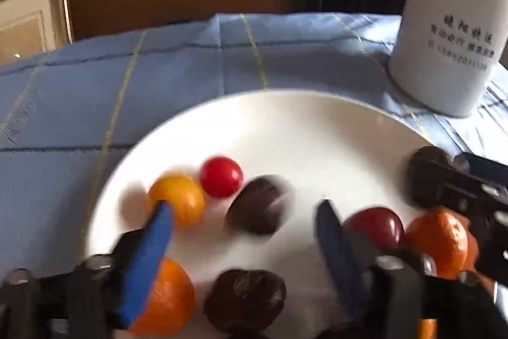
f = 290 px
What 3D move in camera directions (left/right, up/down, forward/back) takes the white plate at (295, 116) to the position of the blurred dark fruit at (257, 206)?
left: 3.6 centimetres / down: 5.2 centimetres / back: 9.0 centimetres
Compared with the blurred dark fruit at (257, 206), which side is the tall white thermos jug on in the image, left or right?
right
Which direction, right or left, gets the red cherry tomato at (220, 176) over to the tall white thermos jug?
right
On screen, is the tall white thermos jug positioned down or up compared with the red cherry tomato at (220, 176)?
up
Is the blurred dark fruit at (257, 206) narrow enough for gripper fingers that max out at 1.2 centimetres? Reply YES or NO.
NO
